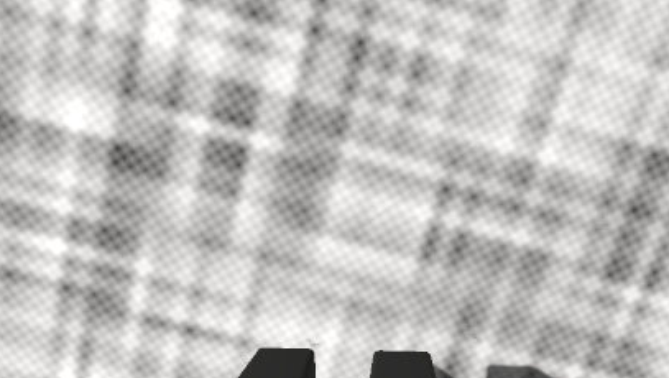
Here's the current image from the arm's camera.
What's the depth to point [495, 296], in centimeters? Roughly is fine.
12 centimeters.
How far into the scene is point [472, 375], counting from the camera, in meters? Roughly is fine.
0.12 meters.
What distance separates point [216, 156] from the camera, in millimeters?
115 millimeters.
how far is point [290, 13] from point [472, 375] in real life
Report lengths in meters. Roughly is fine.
0.06 meters.
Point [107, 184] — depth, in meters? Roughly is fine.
0.12 meters.
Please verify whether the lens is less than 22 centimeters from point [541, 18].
Yes.
